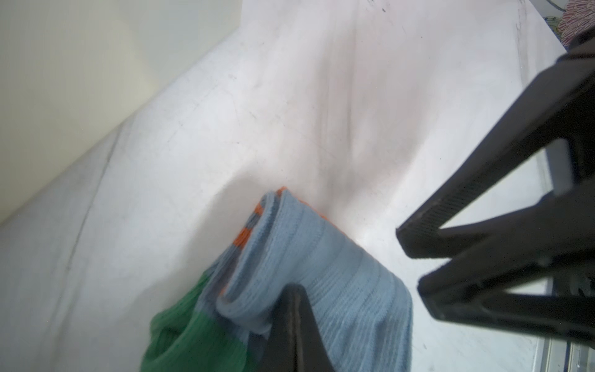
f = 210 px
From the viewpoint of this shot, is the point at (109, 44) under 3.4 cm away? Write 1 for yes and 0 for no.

0

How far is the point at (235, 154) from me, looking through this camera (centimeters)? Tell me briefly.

Along the camera's viewing axis, the point at (235, 154) is 11.5 cm out.

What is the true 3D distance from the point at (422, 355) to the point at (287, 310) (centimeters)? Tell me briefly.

A string stretched from the point at (422, 355) to the point at (287, 310) would measure 11.6 cm.

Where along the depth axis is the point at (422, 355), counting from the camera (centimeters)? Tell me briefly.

The distance between the lens and the point at (422, 355) is 13.2 cm.

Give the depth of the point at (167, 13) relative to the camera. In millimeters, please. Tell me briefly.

The point at (167, 13) lies at roughly 81 mm from the camera.

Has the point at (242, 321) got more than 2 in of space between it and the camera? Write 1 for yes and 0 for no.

1

